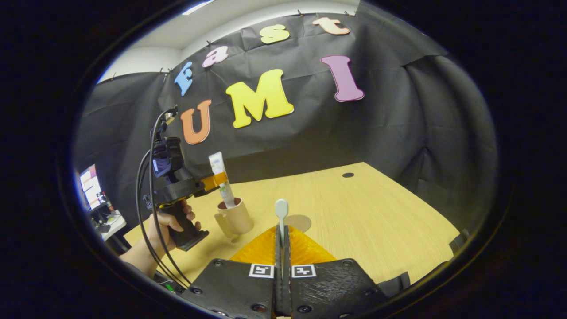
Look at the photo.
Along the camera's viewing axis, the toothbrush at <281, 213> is 0.136 meters out.
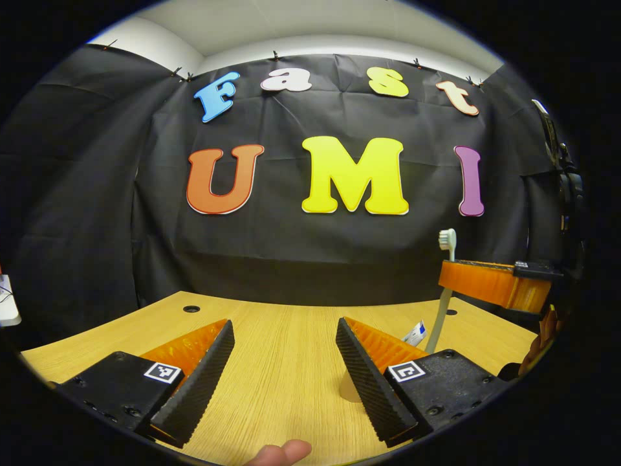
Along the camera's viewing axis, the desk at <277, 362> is 0.305 meters out.
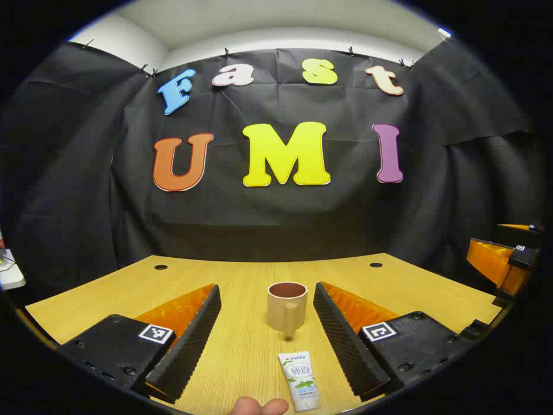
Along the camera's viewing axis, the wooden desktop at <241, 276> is 0.546 meters out.
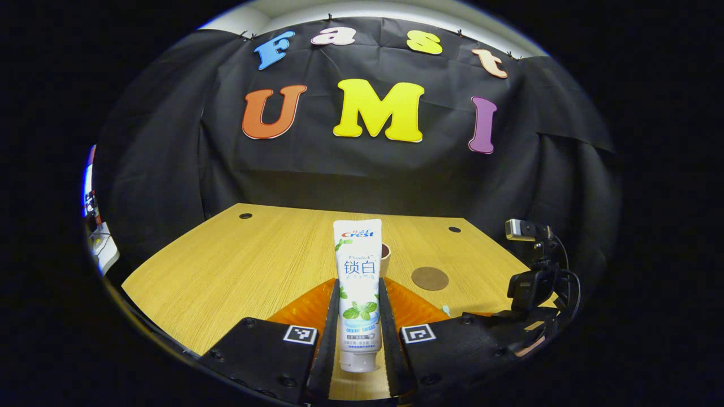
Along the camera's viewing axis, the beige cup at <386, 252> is 0.317 meters out.
